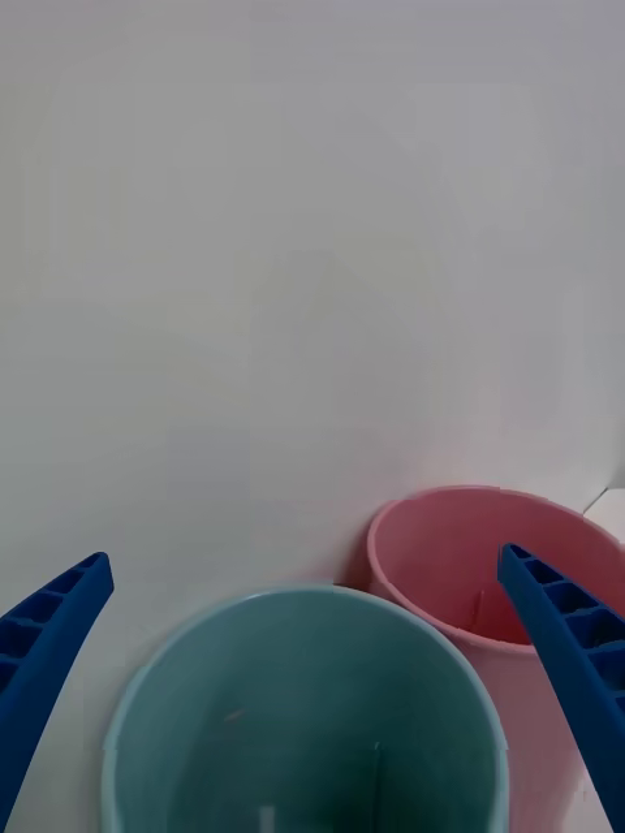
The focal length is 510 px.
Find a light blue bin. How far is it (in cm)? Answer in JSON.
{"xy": [301, 710], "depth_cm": 30.4}
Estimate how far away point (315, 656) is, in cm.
30.0
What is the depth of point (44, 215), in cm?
17.2
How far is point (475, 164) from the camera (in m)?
0.330
